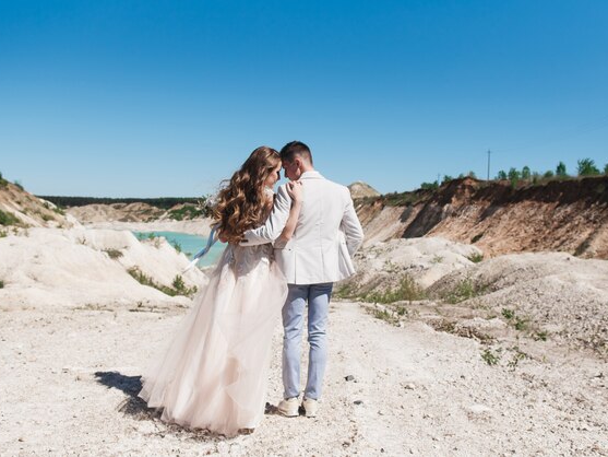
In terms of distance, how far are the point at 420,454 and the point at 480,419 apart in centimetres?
118

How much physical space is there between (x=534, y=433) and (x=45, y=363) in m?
5.52

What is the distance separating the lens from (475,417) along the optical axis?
4982mm

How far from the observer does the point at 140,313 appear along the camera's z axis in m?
11.3

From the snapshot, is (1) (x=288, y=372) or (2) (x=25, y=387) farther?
(2) (x=25, y=387)

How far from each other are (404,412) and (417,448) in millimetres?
912

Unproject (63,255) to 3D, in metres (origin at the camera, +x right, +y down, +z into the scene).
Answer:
(-7.03, 0.78, 15.77)

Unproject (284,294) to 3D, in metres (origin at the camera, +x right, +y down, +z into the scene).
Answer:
(-0.16, 0.53, 4.35)

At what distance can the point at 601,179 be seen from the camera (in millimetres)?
32372

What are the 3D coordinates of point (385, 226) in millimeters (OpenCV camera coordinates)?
(8124, -160, 54347)

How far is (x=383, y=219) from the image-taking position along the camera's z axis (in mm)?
56224

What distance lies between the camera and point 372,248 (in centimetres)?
3293

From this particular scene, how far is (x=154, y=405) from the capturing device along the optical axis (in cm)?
444

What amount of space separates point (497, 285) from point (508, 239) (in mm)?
21807

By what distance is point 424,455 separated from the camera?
3.99 meters

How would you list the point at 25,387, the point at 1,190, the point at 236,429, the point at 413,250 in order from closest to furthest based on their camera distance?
the point at 236,429
the point at 25,387
the point at 413,250
the point at 1,190

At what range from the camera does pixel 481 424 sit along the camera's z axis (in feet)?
15.7

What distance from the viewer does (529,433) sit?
4.59 m

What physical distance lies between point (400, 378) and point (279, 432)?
2.41 m

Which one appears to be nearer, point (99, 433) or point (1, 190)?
point (99, 433)

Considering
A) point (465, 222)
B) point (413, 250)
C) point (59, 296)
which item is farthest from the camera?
point (465, 222)

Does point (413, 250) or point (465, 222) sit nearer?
point (413, 250)

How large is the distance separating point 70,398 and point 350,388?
2.75 metres
